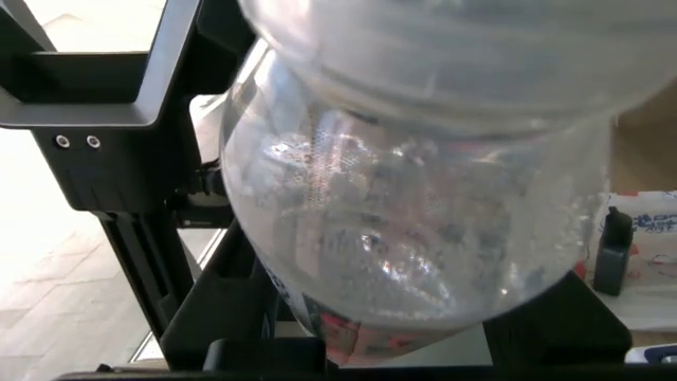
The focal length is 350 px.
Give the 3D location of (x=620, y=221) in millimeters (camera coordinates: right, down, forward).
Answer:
(417, 49, 499)

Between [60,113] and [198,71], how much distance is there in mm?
93

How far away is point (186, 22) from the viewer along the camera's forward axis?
172mm

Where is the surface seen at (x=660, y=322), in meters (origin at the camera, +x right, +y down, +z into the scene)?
(0.438, 0.181, 0.459)

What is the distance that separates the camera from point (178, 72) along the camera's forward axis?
18.7 cm

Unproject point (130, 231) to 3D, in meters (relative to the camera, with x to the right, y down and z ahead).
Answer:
(-0.166, 0.034, 0.276)

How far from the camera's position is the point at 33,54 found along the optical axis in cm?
21.5

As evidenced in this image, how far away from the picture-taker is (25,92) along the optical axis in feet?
0.699

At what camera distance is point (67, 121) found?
0.207m

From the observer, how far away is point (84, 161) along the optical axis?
0.765ft

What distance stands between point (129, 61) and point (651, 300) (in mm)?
714

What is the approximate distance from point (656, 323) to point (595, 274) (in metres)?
0.086

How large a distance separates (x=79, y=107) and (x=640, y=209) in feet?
2.216

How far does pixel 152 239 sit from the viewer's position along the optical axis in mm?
282

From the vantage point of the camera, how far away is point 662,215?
1.635 feet

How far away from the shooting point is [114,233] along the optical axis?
0.280 m

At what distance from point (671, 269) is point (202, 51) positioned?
2.337 feet

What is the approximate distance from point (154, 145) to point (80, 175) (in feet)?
0.190
